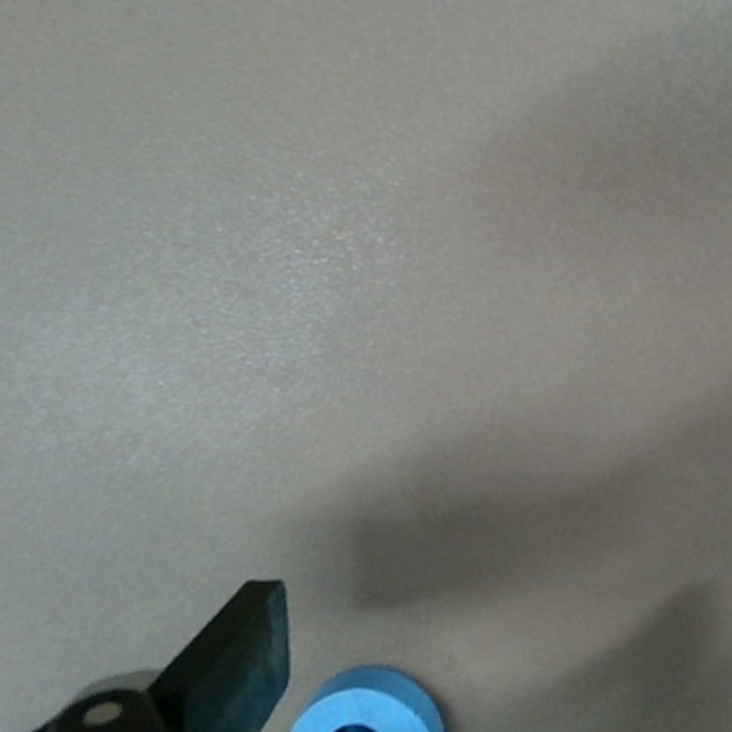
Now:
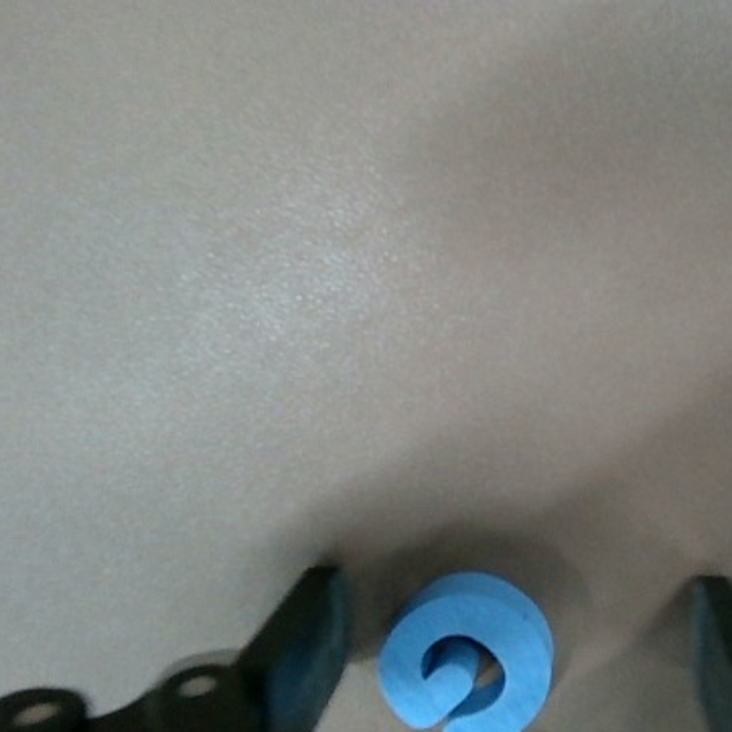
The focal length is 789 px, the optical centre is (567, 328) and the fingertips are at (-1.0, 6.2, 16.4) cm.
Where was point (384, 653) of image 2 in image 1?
out of view
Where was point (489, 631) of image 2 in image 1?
[384, 723]
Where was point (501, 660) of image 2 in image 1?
out of view
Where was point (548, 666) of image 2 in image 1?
out of view
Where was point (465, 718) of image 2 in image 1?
out of view
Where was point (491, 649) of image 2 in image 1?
out of view
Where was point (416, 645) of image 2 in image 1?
[320, 731]
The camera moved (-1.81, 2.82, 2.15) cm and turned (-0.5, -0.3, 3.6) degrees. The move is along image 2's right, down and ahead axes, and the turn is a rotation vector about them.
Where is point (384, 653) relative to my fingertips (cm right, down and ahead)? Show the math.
In image 1: out of view, so can't triangulate
Estimated depth ≈ 14.5 cm
Right of the camera = (x - centre x) * depth / focal length = (384 - 567) * 14.5 / 789 = -3.4 cm
Down from the camera = (y - centre y) * depth / focal length = (653 - 328) * 14.5 / 789 = 6.0 cm
From the fingertips = (right, down, depth) - fingertips = (-3.4, 6.0, 14.5) - (-1.0, 6.2, 16.4) = (-2.4, -0.2, -1.9) cm
Would the fingertips close on that exact spot? maybe
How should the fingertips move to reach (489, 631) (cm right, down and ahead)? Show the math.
In image 1: (384, 723)
Lens distortion: small
Corrected for the turn = (384, 723) rotated by (0.5, 0.3, -3.6) degrees = (414, 724)
Parallax in y = 724 - 631 = 93 px
Pixels from centre = 724 - 328 = 396 px
Depth = (focal length * move down - pixels from centre * move ahead) / parallax = (789 * 2.82 - 396 * 2.15) / 93 = (2224.98 - 851.4) / 93 = 1373.58 / 93 = 14.8 cm
Right of the camera = (x - centre x) * depth / focal length = (489 - 567) * 14.8 / 789 = -1.5 cm
Down from the camera = (y - centre y) * depth / focal length = (631 - 328) * 14.8 / 789 = 5.7 cm
From the fingertips = (right, down, depth) - fingertips = (-1.5, 5.7, 14.8) - (-1.0, 6.2, 16.4) = (-0.5, -0.5, -1.6) cm
Would the fingertips close on that exact spot? yes
